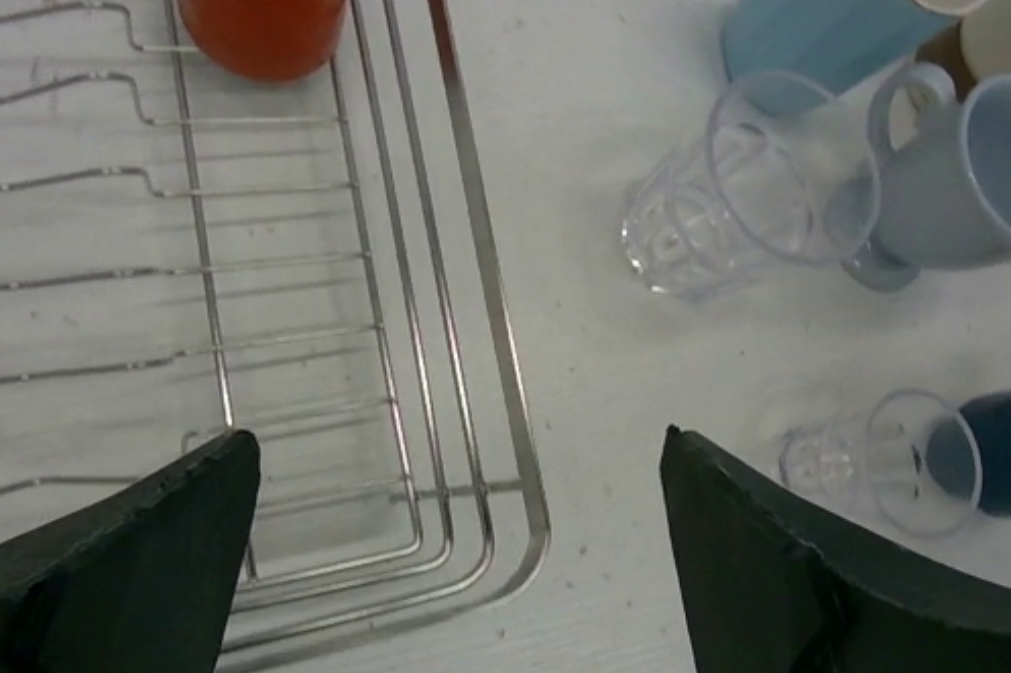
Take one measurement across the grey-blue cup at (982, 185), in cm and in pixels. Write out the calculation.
Actual size ≈ 8.5 cm
Edge pixels: (972, 266), (997, 76)
Size in the image = √((997 - 972)² + (266 - 76)²) = 192 px
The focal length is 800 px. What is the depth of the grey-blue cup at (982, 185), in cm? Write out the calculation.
Distance from the camera = focal length × actual size / size in the image = 800 × 8.5 / 192 = 35.4 cm
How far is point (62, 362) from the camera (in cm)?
29.8
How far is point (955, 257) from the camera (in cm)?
37.6
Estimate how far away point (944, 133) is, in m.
0.352
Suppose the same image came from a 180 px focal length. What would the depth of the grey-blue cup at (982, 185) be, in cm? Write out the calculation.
Distance from the camera = focal length × actual size / size in the image = 180 × 8.5 / 192 = 8.0 cm
